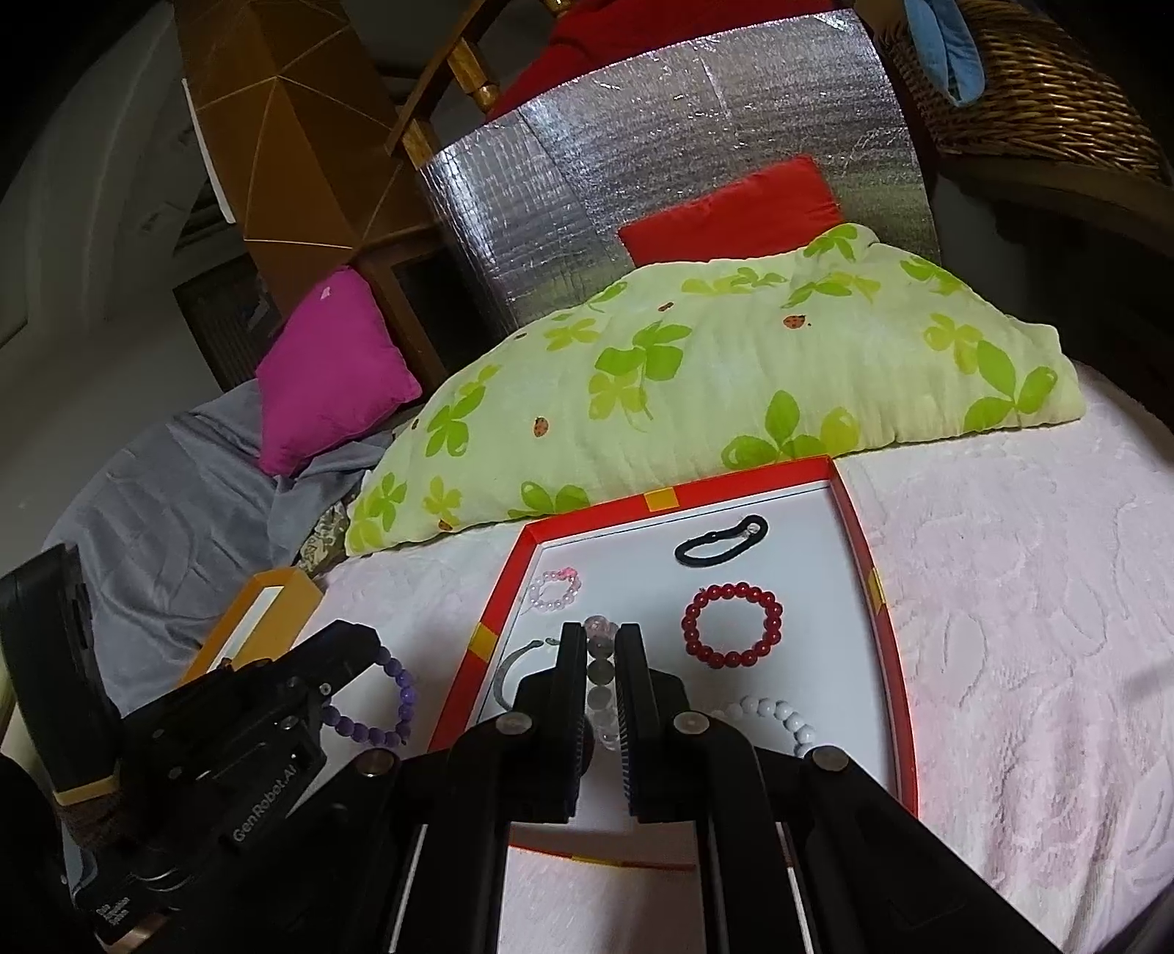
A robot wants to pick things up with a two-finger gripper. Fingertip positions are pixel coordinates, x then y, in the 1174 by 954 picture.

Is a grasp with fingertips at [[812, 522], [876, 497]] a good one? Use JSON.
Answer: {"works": true}

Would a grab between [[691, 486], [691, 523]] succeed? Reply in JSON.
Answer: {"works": true}

